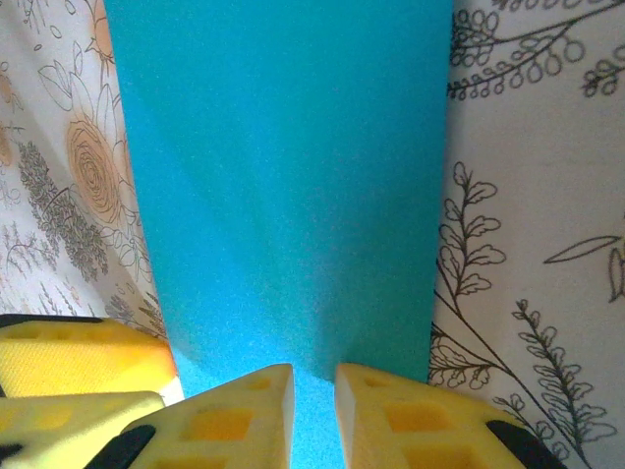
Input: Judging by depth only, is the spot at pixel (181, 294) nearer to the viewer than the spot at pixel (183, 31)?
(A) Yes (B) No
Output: (B)
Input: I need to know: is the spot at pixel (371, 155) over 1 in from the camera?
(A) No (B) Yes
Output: (B)
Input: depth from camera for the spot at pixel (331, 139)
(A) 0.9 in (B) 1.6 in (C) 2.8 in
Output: (C)
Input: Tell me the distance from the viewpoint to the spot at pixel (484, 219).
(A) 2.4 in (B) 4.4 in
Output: (A)
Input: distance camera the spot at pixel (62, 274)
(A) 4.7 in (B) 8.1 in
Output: (B)
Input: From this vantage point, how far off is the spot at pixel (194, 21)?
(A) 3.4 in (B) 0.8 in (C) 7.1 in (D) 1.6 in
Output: (A)
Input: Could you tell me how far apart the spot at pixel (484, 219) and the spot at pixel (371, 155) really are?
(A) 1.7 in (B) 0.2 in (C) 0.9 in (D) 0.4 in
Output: (C)
